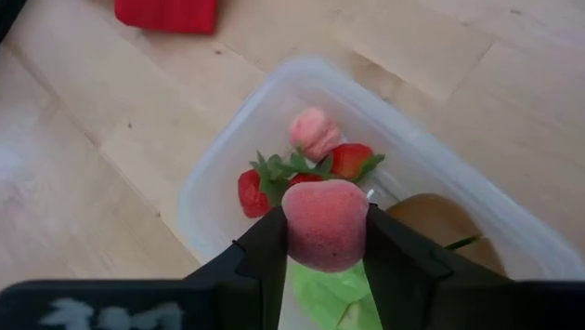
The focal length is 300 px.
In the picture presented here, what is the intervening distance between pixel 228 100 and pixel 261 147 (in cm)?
4.8

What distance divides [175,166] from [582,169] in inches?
10.23

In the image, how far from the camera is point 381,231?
0.270ft

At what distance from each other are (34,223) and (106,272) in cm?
10.3

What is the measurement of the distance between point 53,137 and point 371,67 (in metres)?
0.303

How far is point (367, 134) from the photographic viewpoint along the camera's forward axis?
0.637ft

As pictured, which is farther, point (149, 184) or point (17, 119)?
point (17, 119)

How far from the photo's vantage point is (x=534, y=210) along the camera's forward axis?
0.160m

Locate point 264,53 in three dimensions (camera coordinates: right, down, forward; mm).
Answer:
(-21, -84, 227)

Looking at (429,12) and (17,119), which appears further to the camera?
(17,119)

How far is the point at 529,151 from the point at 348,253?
139 millimetres

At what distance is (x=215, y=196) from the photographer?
8.81 inches

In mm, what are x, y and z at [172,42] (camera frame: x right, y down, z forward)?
(-104, -106, 259)

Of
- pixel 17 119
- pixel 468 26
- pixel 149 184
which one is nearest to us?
pixel 468 26

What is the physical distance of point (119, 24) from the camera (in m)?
0.283

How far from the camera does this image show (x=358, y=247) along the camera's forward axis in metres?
0.094

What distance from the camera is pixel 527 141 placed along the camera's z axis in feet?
0.542

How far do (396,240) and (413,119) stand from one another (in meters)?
0.130

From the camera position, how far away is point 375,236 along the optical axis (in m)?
0.086

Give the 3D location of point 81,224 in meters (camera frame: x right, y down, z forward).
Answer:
(-0.187, 0.053, 0.264)

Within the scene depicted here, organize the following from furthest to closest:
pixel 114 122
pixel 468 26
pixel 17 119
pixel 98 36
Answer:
pixel 17 119 > pixel 98 36 > pixel 114 122 > pixel 468 26

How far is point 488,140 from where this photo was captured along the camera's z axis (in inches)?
6.75
